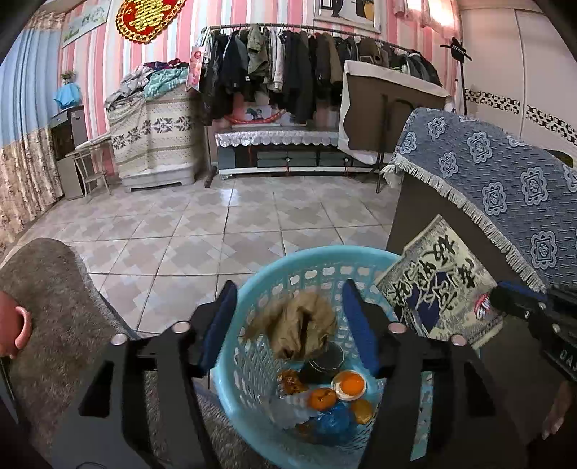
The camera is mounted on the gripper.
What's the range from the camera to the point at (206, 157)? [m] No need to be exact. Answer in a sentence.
From the viewpoint of this photo, the point at (206, 157) is 1.88 metres away.

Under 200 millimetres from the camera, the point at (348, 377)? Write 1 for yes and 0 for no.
0

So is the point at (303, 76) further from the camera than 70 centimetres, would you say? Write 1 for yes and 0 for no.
1

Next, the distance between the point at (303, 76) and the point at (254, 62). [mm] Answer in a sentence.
The point at (303, 76) and the point at (254, 62) sit about 370 millimetres from each other.

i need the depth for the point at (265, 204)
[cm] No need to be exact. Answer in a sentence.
The distance between the lens and the point at (265, 204) is 143 centimetres.

